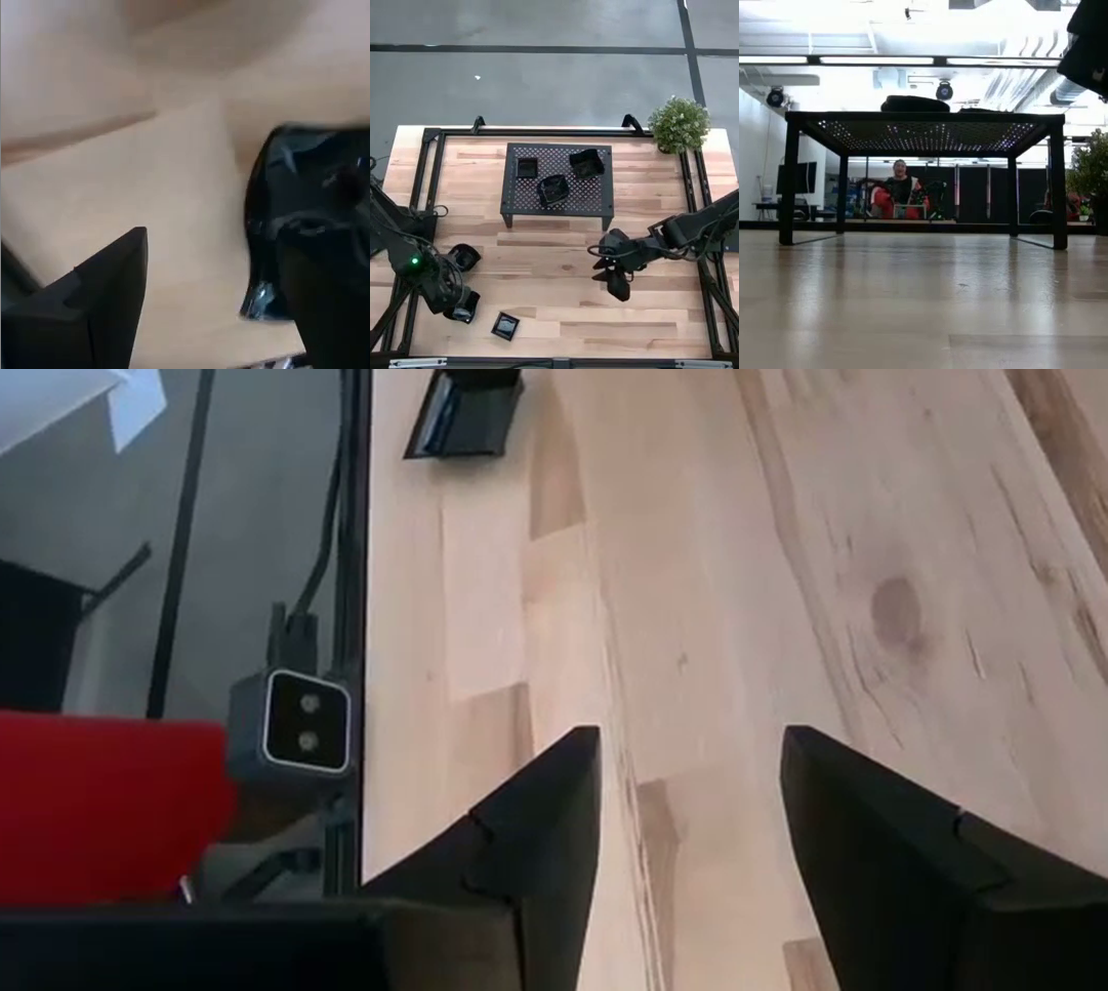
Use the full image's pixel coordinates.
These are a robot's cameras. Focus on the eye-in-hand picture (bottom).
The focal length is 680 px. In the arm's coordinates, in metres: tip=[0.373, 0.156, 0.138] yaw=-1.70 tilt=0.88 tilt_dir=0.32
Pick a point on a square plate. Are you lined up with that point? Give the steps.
Square plate: pixel (466, 406)
Spot straight below the gripper: (867, 842)
Gap right in the image: about -0.176 m
Gap up in the image: about 0.233 m
Image right, in the arm's axes = (cos(yaw), sin(yaw)) = (cos(-1.70), sin(-1.70)) = (-0.129, -0.992)
Image up, in the arm's axes = (-sin(yaw), cos(yaw)) = (0.992, -0.129)
Move = gap right * image right + gap up * image up = -0.176 * (-0.129, -0.992) + 0.233 * (0.992, -0.129) = (0.254, 0.145) m
New position = tip + move = (0.373, 0.156) + (0.254, 0.145) = (0.627, 0.301) m
Distance to move = sqrt(0.254^2 + 0.145^2) = 0.292 m
Lined up (within 0.02 m)? 0.292 >= 0.02, so no
